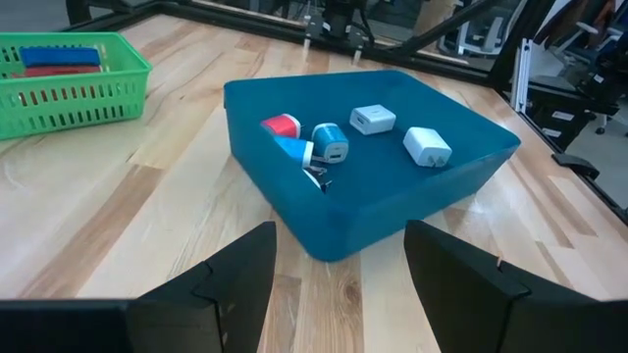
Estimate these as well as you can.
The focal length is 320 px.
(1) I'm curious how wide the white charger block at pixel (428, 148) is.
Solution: I'd estimate 5.9 centimeters.
